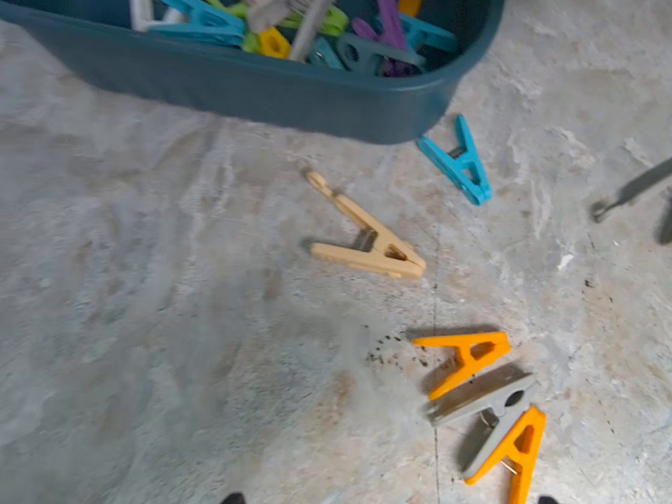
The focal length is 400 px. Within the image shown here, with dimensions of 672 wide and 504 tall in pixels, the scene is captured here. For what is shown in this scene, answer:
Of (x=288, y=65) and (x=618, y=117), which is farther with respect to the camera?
(x=618, y=117)

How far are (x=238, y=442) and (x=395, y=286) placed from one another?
0.104 m

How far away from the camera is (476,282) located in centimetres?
20.6

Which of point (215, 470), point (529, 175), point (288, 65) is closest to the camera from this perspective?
point (288, 65)

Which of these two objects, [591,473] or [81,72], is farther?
[81,72]

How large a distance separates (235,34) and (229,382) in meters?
0.172

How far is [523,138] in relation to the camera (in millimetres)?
225

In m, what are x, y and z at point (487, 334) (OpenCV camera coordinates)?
(0.076, 0.039, 0.191)

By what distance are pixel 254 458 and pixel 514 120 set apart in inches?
8.69

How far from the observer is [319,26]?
23.3 centimetres

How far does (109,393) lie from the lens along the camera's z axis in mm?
208

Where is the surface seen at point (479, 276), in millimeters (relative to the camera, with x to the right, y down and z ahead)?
(78, 13, 207)

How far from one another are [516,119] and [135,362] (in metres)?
0.239

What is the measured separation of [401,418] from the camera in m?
0.192

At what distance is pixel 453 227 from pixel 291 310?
0.096 meters

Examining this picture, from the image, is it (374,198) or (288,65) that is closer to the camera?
(288,65)

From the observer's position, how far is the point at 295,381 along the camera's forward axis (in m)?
0.201

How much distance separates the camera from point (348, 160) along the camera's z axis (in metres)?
0.230

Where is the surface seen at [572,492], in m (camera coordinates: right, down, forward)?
(0.116, 0.110, 0.176)

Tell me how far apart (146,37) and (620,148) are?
9.69 inches

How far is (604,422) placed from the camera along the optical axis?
183mm

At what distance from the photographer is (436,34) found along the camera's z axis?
0.228m

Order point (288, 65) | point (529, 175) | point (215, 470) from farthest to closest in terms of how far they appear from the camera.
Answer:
point (529, 175)
point (215, 470)
point (288, 65)
